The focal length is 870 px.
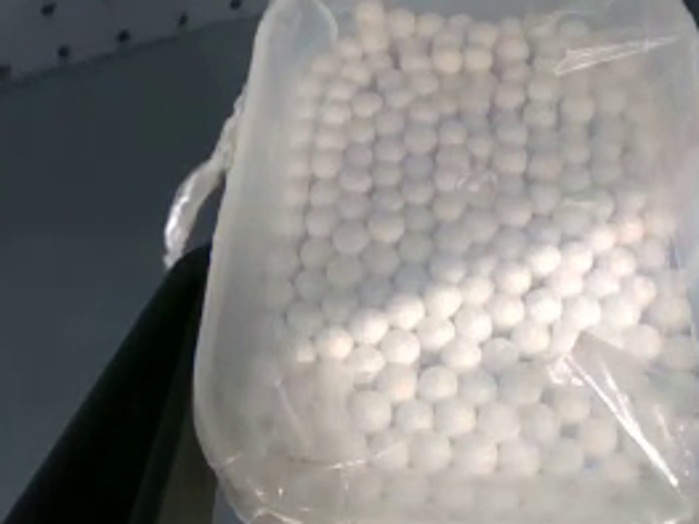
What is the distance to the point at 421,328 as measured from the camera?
104 mm

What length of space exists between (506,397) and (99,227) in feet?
0.88

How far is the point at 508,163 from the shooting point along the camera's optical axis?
0.12 metres

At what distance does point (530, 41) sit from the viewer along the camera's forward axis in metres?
0.13

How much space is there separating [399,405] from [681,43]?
0.233 ft

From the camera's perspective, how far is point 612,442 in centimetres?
9.7

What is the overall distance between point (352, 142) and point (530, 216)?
2.6 cm

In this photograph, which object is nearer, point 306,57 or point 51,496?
point 51,496

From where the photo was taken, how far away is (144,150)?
358 mm

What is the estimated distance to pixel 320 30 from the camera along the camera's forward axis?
13.2cm

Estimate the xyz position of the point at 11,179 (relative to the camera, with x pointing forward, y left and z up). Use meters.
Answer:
(0.348, 0.131, 0.032)

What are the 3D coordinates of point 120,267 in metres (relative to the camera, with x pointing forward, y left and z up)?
(0.334, 0.086, -0.003)

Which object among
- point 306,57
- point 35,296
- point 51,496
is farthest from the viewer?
point 35,296

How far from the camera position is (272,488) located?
9.6 centimetres

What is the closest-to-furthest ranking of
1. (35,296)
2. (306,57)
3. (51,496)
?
1. (51,496)
2. (306,57)
3. (35,296)

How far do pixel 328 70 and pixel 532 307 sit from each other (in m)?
0.05

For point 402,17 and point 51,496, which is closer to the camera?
point 51,496

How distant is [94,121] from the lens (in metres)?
0.36

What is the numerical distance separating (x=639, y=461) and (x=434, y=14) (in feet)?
0.24

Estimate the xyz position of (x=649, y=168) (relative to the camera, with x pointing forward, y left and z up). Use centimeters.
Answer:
(11.7, -4.1, 1.2)

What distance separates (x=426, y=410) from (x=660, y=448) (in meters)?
0.03

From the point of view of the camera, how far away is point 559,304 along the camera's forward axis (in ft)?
0.35
